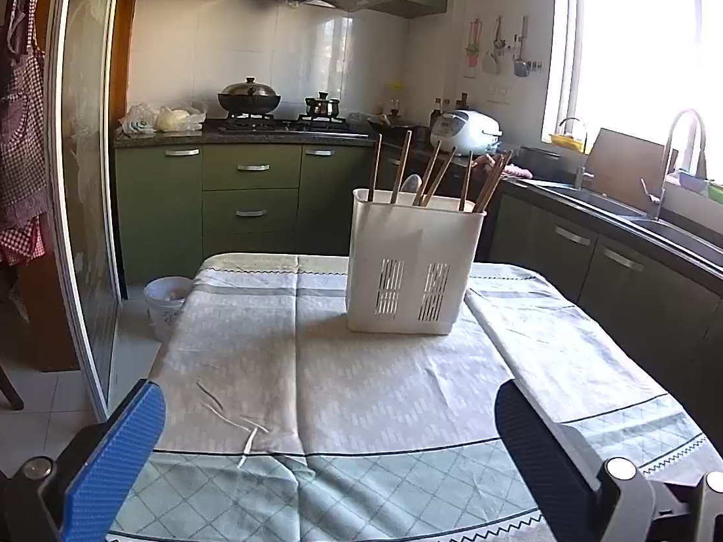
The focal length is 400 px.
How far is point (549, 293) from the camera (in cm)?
62.0
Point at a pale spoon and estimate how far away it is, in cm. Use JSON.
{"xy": [409, 186], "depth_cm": 46.6}
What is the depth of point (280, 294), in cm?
54.8
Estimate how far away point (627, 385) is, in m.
0.390
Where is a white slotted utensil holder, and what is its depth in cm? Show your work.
Location: (414, 266)
Edge pixels: (348, 260), (470, 271)
Span in the image = √((470 - 348)² + (271 - 260)²) = 122 px
Physical span ≈ 14.2 cm
Distance from the camera = focal length · physical span / span in the image = 400 · 14.2 / 122 = 46.6 cm
